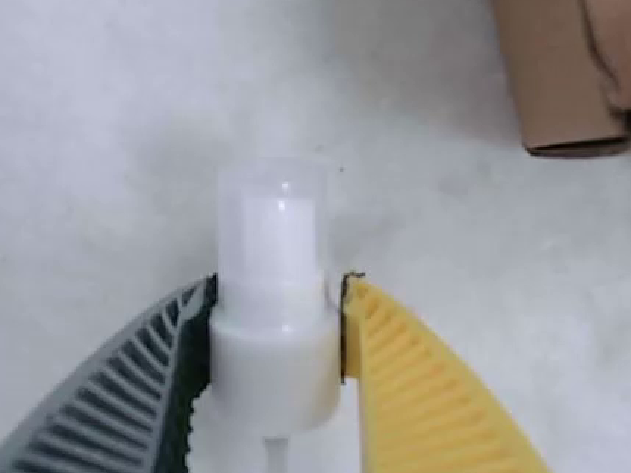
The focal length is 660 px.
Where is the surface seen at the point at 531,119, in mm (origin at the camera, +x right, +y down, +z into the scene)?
(42, -23, 129)

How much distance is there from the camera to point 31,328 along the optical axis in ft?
0.481

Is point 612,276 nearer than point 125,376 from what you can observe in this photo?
No

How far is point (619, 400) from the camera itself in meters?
0.139

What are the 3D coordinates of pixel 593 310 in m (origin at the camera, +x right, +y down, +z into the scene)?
(0.056, 0.015, 0.138)

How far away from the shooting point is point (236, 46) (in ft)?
0.459

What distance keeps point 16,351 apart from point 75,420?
0.213ft

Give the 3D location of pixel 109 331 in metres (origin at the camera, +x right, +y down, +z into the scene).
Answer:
(-0.045, 0.021, 0.146)

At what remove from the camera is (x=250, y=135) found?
0.141 meters

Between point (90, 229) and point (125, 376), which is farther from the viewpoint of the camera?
point (90, 229)

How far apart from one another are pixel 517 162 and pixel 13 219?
0.109 m

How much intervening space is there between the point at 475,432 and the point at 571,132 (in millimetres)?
50

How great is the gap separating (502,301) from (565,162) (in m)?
0.031

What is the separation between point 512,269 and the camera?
139mm

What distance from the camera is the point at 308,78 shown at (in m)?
0.140

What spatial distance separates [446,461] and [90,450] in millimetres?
45

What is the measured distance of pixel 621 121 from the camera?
0.092m

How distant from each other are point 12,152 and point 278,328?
0.076m

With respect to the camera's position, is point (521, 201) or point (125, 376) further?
point (521, 201)

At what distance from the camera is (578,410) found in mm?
139

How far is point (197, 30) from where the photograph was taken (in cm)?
14.0
